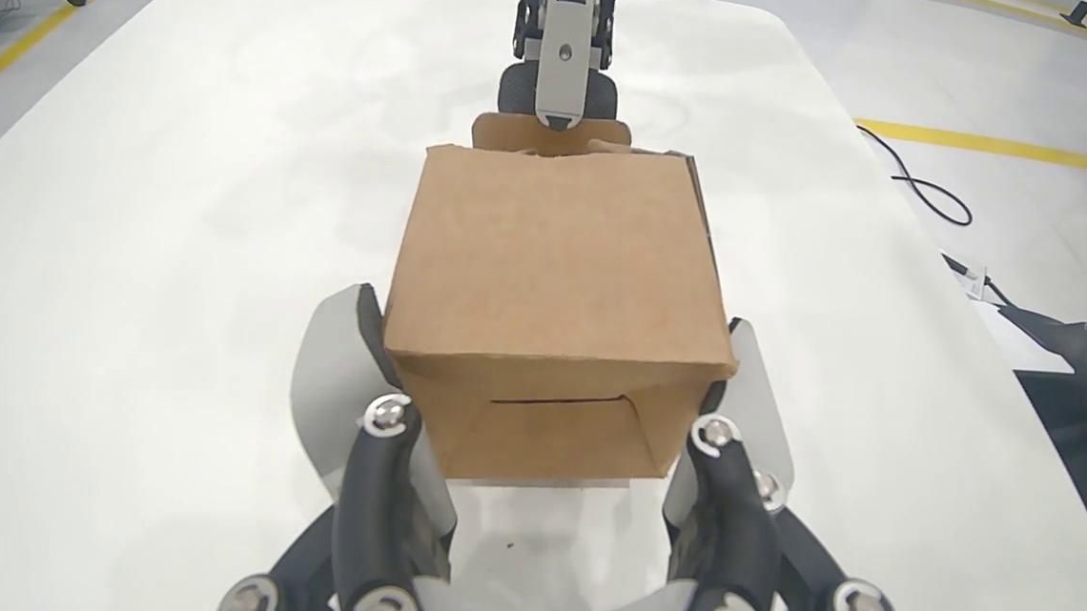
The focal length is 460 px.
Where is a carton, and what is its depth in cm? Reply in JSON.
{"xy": [555, 268], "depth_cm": 11.9}
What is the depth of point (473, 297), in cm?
11.1
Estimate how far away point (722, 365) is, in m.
0.106
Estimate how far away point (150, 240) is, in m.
0.217
